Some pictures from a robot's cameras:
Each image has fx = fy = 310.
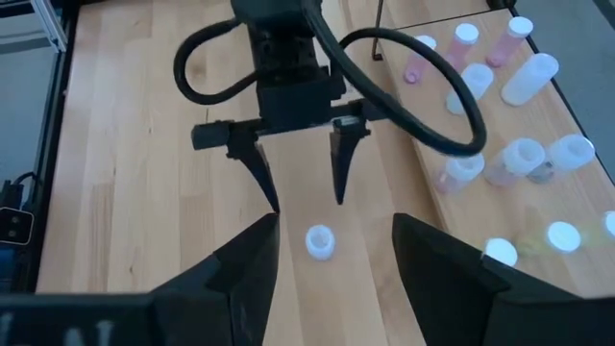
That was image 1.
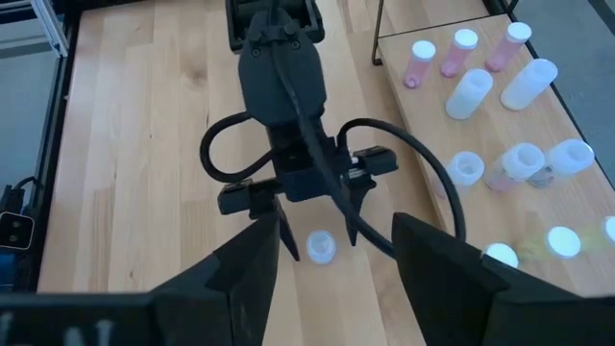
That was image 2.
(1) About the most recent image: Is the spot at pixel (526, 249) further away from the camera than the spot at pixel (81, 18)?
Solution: no
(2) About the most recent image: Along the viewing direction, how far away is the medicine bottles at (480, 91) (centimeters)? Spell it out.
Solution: thirty-five centimetres
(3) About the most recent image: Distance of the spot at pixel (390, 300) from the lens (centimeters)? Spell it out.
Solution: thirty-six centimetres
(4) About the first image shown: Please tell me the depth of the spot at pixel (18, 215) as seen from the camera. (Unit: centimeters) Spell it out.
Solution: forty centimetres
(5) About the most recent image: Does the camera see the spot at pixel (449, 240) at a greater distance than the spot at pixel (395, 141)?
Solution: no
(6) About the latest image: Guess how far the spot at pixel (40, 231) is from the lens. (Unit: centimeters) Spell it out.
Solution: forty-three centimetres
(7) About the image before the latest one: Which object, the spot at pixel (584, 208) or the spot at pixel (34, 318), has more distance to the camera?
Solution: the spot at pixel (584, 208)
